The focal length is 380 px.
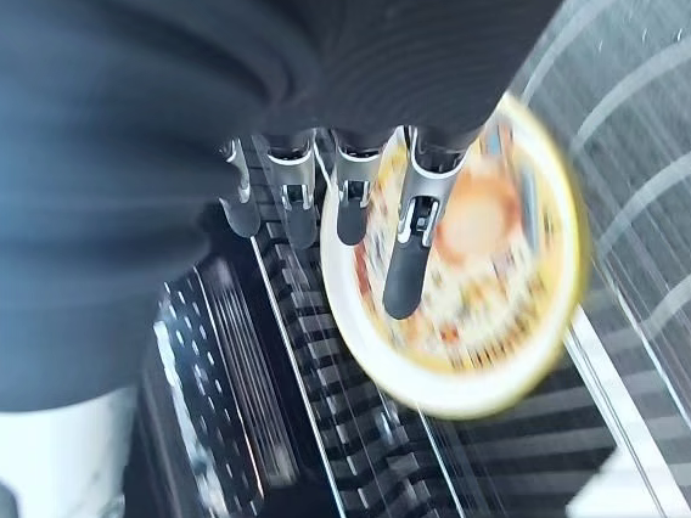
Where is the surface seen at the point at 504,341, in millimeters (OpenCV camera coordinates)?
(94, 49, 229)

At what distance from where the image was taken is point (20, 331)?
5.2 cm

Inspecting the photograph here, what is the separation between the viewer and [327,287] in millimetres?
293

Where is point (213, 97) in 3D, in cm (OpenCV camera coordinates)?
(-1.6, -1.9, 4.6)

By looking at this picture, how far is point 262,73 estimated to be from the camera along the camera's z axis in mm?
48

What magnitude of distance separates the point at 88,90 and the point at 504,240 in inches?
8.82

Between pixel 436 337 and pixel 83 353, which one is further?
pixel 436 337

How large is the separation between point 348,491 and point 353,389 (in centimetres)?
6.9

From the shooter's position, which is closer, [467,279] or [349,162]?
[349,162]

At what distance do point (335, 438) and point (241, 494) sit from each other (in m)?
0.074

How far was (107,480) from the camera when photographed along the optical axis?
0.241 ft

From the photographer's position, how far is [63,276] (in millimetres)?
51

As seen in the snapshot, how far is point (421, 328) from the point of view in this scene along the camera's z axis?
0.264 metres

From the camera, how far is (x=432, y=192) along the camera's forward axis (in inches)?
4.70

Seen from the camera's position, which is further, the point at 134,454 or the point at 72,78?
the point at 134,454

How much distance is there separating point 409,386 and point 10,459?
0.745 feet

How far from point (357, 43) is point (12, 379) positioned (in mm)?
69

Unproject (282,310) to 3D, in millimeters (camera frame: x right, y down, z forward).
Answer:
(-48, 40, 291)

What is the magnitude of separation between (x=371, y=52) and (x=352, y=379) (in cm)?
26.5

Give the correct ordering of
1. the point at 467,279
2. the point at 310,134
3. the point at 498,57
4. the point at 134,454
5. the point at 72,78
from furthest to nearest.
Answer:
the point at 467,279 > the point at 134,454 > the point at 310,134 > the point at 498,57 > the point at 72,78

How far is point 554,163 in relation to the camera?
0.684ft

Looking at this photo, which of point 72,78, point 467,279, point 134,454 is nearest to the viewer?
point 72,78

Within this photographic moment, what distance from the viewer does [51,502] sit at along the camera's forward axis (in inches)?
2.61
